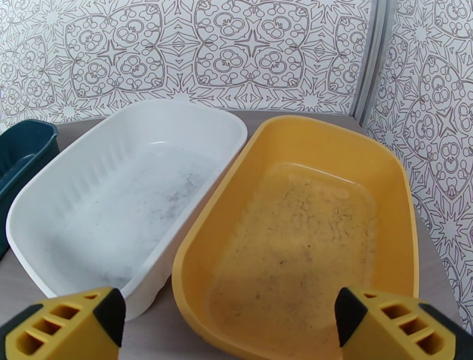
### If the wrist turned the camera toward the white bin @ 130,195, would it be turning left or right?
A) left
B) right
A

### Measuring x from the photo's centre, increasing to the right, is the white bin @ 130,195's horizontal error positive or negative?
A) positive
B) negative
B

